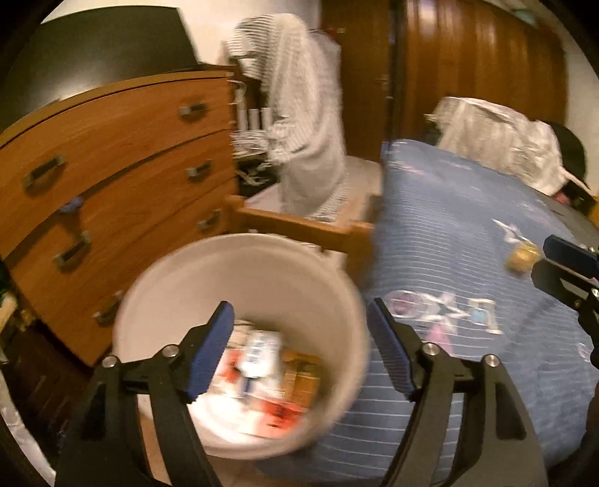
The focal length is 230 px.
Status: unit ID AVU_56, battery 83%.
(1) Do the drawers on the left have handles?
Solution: Yes, they do.
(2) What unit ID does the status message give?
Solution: The unit ID is AVU_56.
(3) Now determine: the spot at (132, 224) or the white bucket seen at (210, 274), which is farther from the camera?
Solution: The spot at (132, 224)
(4) Now find how far the white bucket seen at (210, 274) is from the spot at (138, 205).
Solution: 34.2 centimetres
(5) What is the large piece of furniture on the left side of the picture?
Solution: It is a wooden chest of drawers.
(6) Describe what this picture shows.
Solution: A gripper reaches into a bedroom with a bed under a blue patterned cover, a wooden dresser, and a pale round tub holding some small packets.
